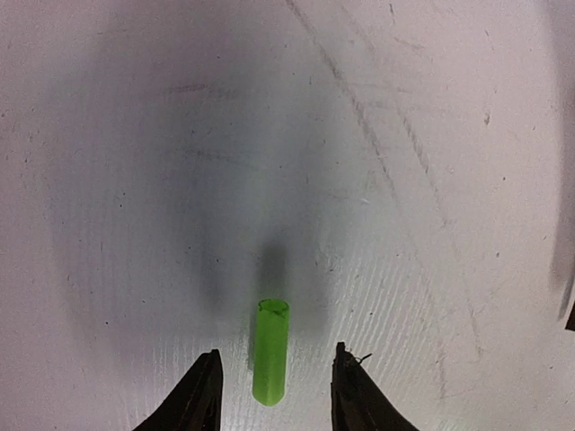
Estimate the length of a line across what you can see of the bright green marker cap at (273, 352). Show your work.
Real size: about 1.1 cm
Edges: (254, 351), (286, 353)
Size in pixels = sqrt((286 - 254)^2 + (353 - 351)^2) = 32 px
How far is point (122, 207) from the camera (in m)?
0.091
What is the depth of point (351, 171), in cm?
10.2
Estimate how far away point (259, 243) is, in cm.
10.1
